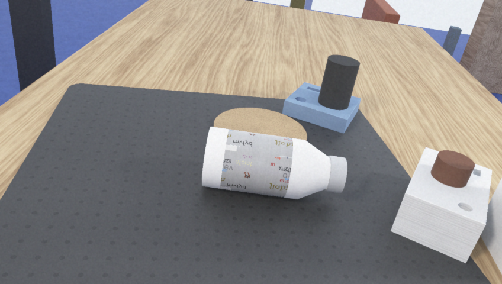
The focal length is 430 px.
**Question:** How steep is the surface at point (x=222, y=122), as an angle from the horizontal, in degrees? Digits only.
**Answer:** 0

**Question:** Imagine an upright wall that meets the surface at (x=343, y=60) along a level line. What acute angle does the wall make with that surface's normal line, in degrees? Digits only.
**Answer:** 0

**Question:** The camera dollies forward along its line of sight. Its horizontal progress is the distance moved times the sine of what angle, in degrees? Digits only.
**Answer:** 61

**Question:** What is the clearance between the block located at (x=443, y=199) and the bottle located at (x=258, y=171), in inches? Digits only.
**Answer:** 2

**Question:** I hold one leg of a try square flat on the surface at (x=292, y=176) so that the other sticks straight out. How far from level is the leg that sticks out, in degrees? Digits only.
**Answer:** 17

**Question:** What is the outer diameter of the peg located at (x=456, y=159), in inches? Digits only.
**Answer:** 1

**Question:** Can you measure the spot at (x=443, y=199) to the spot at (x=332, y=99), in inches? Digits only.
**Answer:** 8

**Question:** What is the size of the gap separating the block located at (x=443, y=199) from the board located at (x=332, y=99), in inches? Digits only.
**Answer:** 4

